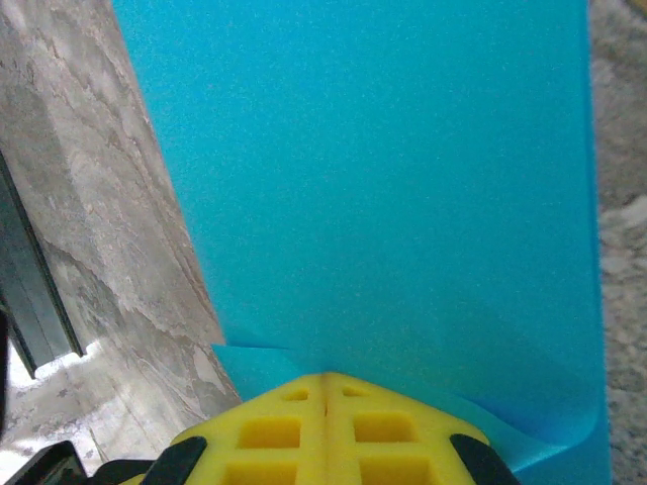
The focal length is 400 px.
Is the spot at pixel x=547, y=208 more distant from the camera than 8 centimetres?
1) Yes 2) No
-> 2) No
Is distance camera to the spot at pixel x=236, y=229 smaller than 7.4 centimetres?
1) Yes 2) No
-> 2) No
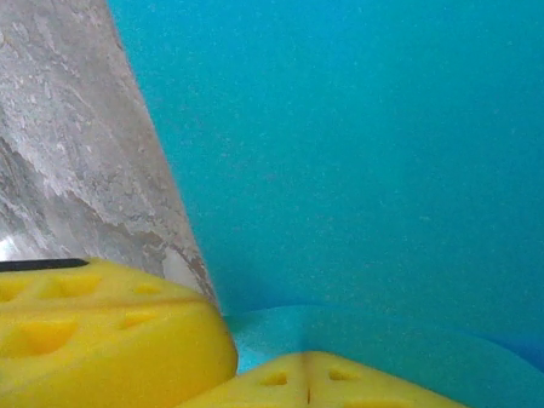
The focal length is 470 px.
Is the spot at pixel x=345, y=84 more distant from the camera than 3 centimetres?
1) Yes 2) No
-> 1) Yes
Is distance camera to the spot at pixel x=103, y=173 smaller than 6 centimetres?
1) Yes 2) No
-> 2) No
